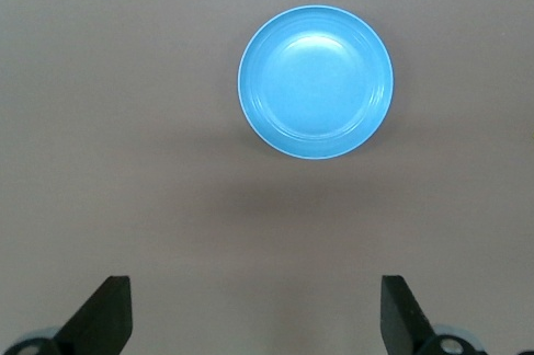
<question>Find the true width of the blue plate.</question>
<answer>0.196 m</answer>
<question>Please report the distance between the lens and the blue plate.</question>
<answer>0.557 m</answer>
